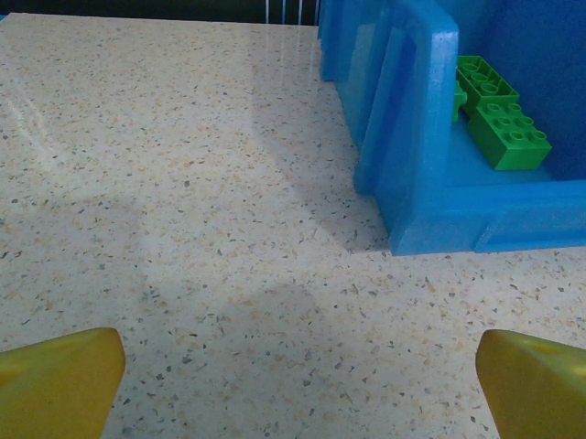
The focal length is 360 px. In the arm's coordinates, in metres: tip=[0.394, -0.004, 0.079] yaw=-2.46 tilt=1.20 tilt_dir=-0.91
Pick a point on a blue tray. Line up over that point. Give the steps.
Blue tray: at (389, 49)
Where the gripper would land: (285, 414)
Error right in the picture ~ 0.037 m
Error up in the picture ~ 0.120 m
Picture right, in the arm's axes = (cos(yaw), sin(yaw)) = (cos(-2.46), sin(-2.46)) = (-0.777, -0.630)
Picture up, in the arm's axes = (-sin(yaw), cos(yaw)) = (0.630, -0.777)
Move = error right * picture right + error up * picture up = 0.037 * (-0.777, -0.630) + 0.120 * (0.630, -0.777) = (0.047, -0.117) m
Goal = tip + move = (0.394, -0.004) + (0.047, -0.117) = (0.441, -0.121) m
Distance to move = sqrt(0.047**2 + (-0.117)**2) = 0.126 m
Lined up before the move (within 0.02 m)? 0.126 >= 0.02, so no
